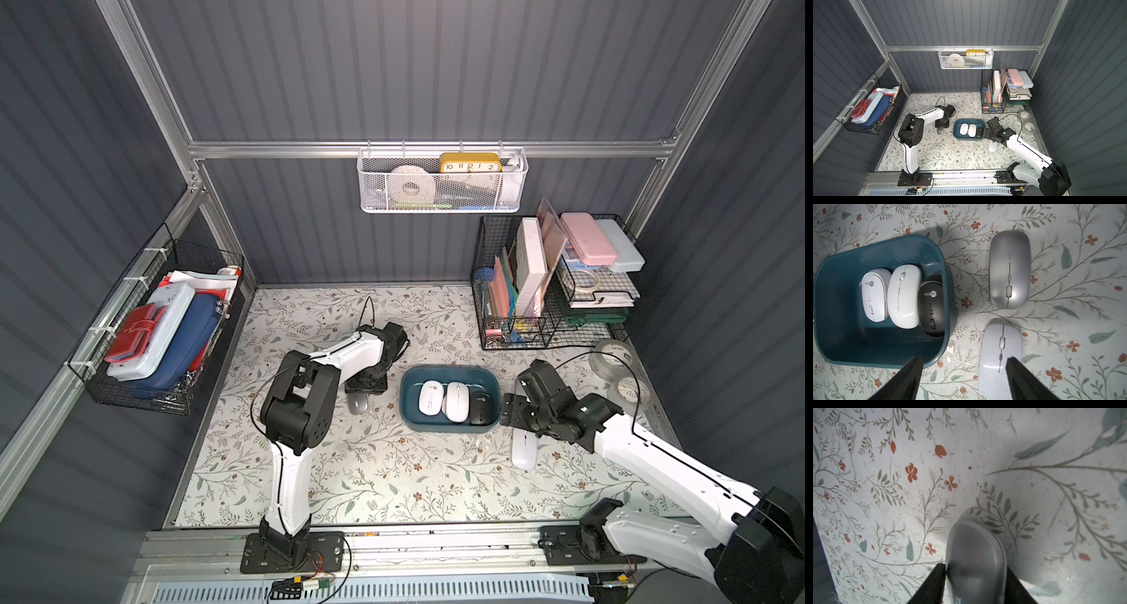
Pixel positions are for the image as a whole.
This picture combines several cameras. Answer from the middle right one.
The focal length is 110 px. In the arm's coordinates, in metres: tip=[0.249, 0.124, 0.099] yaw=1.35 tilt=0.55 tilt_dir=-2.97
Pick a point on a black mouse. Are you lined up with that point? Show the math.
Black mouse: at (931, 309)
Where the gripper would land: (978, 334)
Offset right in the picture ~ -0.069 m
Offset up in the picture ~ 0.040 m
Picture right, in the arm's axes = (cos(yaw), sin(yaw)) = (cos(1.35), sin(1.35)) = (0.219, 0.976)
Picture up, in the arm's axes = (-sin(yaw), cos(yaw)) = (-0.976, 0.219)
Move = offset right * picture right + offset up * picture up = -0.069 * (0.219, 0.976) + 0.040 * (-0.976, 0.219) = (-0.054, -0.059) m
Target = tip + move = (0.249, 0.124) + (-0.054, -0.059) = (0.195, 0.065) m
Length of the move = sqrt((-0.054)**2 + (-0.059)**2) = 0.080 m
Lined up (within 0.02 m)? 0.080 >= 0.02, so no
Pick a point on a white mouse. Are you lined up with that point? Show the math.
White mouse: at (1002, 356)
Where the gripper would land: (978, 334)
Offset right in the picture ~ 0.035 m
Offset up in the picture ~ -0.021 m
Picture right, in the arm's axes = (cos(yaw), sin(yaw)) = (cos(1.35), sin(1.35)) = (0.219, 0.976)
Picture up, in the arm's axes = (-sin(yaw), cos(yaw)) = (-0.976, 0.219)
Move = offset right * picture right + offset up * picture up = 0.035 * (0.219, 0.976) + (-0.021) * (-0.976, 0.219) = (0.028, 0.030) m
Target = tip + move = (0.249, 0.124) + (0.028, 0.030) = (0.277, 0.154) m
Length of the move = sqrt(0.028**2 + 0.030**2) = 0.041 m
Lined up (within 0.02 m)? 0.041 >= 0.02, so no
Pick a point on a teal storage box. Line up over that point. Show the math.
Teal storage box: at (838, 323)
Where the gripper would land: (978, 334)
Offset right in the picture ~ -0.256 m
Offset up in the picture ~ 0.012 m
Picture right, in the arm's axes = (cos(yaw), sin(yaw)) = (cos(1.35), sin(1.35)) = (0.219, 0.976)
Picture up, in the arm's axes = (-sin(yaw), cos(yaw)) = (-0.976, 0.219)
Move = offset right * picture right + offset up * picture up = -0.256 * (0.219, 0.976) + 0.012 * (-0.976, 0.219) = (-0.068, -0.247) m
Target = tip + move = (0.249, 0.124) + (-0.068, -0.247) = (0.181, -0.123) m
Length of the move = sqrt((-0.068)**2 + (-0.247)**2) = 0.256 m
Already lined up (within 0.02 m)? 0.256 >= 0.02, so no
